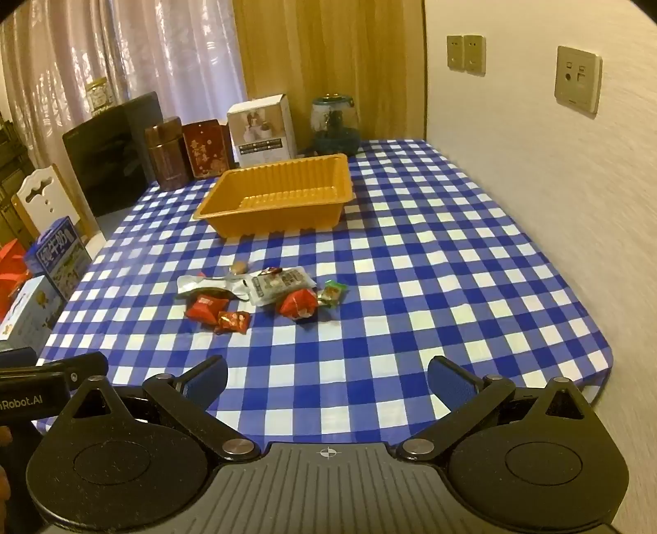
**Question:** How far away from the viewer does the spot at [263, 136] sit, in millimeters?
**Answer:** Approximately 674 mm.

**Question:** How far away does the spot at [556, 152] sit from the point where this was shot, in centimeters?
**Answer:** Estimated at 33.7 cm.

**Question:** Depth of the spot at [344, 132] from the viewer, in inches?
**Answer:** 28.0 in.

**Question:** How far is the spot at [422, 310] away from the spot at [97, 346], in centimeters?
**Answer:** Approximately 47.2 cm.

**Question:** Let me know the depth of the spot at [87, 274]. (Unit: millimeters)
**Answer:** Somewhere near 506 mm.

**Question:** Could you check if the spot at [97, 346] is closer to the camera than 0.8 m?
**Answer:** Yes.

